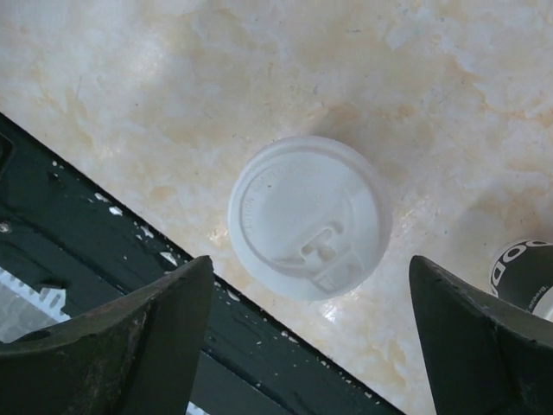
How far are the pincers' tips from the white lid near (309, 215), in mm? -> 47
